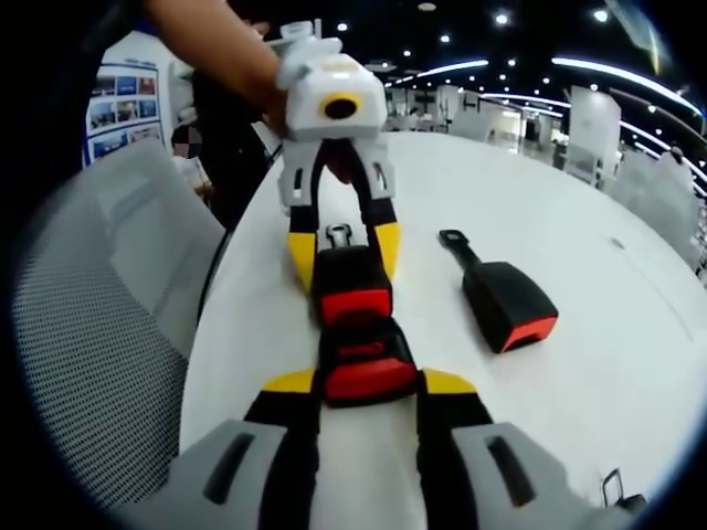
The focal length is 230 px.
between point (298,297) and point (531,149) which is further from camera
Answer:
point (531,149)
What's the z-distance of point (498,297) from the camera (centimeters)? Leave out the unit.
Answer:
13.3
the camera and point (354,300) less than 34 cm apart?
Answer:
yep
